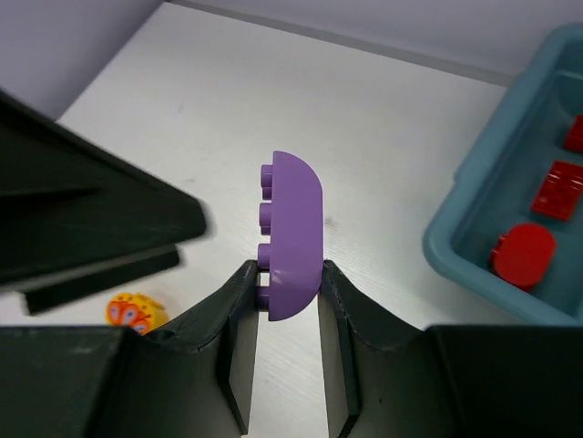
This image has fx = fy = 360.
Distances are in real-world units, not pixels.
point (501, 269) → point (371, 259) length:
0.12 m.
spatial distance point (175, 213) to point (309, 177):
0.05 m.
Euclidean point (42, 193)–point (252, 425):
0.31 m.
